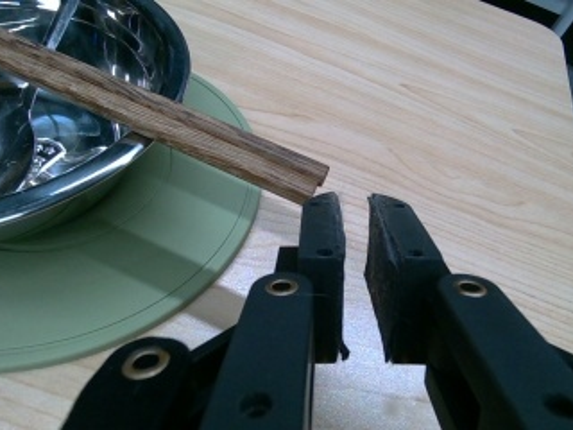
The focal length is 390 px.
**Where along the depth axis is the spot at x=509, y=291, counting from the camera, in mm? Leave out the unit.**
164

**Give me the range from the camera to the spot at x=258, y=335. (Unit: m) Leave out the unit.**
0.061

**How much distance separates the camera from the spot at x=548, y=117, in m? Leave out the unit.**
0.246

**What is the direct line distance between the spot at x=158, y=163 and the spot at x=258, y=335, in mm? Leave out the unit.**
126

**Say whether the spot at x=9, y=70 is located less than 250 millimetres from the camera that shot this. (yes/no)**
yes

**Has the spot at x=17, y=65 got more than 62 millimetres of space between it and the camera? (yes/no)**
yes

